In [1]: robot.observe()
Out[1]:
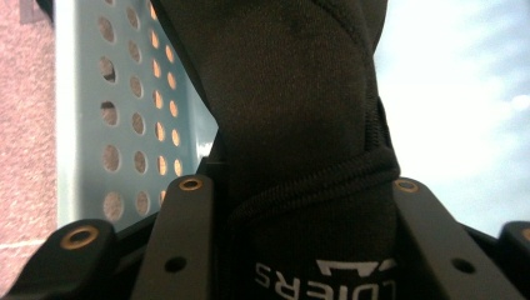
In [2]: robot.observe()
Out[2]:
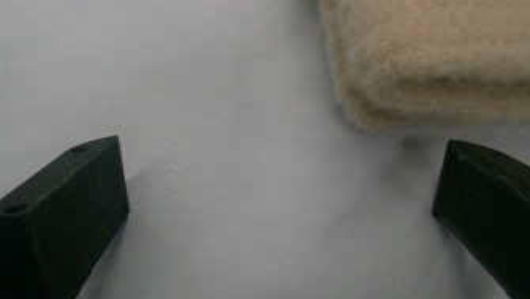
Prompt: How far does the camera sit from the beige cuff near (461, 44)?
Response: 3.0 inches

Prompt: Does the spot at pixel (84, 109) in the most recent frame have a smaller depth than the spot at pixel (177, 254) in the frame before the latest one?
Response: no

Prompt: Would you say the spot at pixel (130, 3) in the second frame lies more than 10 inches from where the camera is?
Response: no

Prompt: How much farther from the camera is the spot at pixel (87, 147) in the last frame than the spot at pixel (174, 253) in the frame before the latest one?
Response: 1.0 inches

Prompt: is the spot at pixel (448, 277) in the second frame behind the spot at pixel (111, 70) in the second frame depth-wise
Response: no

